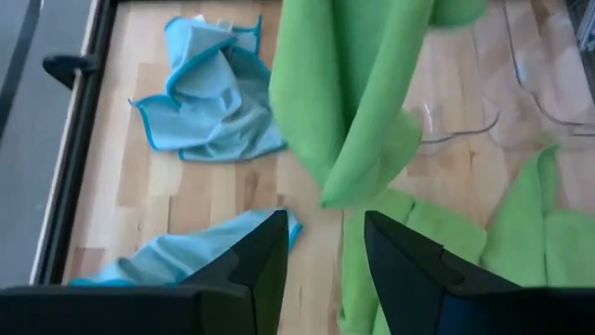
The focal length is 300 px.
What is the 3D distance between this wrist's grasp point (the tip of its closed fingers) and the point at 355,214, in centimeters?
27.0

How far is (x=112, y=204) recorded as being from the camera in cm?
40.5

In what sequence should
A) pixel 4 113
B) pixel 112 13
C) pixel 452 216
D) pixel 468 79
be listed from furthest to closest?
pixel 4 113, pixel 112 13, pixel 468 79, pixel 452 216

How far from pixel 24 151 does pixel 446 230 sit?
5.835ft

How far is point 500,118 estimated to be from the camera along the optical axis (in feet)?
1.396

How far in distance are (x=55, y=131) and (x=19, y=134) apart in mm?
172

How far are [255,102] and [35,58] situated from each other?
176.0cm

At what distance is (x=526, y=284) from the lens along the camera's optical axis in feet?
1.100

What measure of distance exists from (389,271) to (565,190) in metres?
0.451

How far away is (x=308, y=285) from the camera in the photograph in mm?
371

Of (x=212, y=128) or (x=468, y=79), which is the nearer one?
(x=212, y=128)

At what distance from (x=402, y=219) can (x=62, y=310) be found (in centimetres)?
36.3

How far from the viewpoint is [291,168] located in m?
0.413

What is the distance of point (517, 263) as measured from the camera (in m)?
0.345

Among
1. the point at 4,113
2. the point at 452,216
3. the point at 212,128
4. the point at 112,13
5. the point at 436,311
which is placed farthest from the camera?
the point at 4,113

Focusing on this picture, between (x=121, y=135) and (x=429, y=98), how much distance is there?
1.480 feet

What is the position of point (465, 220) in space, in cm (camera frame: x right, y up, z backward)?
(19.8, -5.9, -35.8)

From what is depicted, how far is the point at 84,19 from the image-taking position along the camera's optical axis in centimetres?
159.0

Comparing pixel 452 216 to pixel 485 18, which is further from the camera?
pixel 485 18

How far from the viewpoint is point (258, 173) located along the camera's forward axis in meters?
0.412

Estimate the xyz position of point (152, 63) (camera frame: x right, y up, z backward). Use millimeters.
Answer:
(-230, 165, -464)

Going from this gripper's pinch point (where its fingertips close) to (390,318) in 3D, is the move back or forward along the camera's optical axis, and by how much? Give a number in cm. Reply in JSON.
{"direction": "back", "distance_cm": 2.6}

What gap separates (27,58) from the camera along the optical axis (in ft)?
5.003

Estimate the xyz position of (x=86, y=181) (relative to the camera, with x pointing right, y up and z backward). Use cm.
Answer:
(-29.7, -1.6, -41.5)

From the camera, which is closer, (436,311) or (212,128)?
(436,311)

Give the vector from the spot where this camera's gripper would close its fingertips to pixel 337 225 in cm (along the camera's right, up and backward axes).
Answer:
(3.7, -5.2, -28.1)

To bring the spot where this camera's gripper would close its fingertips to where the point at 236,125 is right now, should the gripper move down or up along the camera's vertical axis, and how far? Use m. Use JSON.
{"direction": "up", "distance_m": 0.078}
